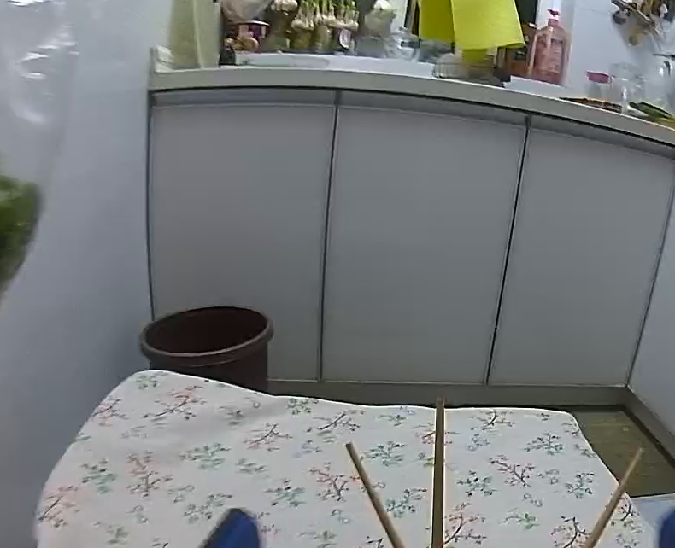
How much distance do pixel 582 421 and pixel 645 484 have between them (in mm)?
276

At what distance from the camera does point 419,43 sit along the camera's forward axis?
61.66 inches

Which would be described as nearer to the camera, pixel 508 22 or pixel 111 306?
pixel 111 306

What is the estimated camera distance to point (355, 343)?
46.48 inches

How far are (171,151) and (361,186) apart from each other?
412 millimetres

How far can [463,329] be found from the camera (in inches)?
46.24

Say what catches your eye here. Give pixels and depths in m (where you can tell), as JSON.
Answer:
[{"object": "yellow cloth", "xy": [470, 14], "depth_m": 1.193}, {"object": "brown waste bin", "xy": [207, 344]}]

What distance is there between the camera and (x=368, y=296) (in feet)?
3.776

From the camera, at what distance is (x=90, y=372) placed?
2.748ft

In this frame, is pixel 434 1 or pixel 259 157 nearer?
pixel 259 157

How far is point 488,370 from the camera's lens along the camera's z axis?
1.205 m

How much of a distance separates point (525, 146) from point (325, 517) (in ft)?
2.892

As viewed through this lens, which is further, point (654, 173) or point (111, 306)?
point (654, 173)

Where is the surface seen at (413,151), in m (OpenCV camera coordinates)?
(0.148, -0.255, 1.064)

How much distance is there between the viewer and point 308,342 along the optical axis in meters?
1.177

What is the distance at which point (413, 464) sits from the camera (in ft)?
1.770

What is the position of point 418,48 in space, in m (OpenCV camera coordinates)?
(0.218, -0.731, 1.570)

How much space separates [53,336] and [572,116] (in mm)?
1060
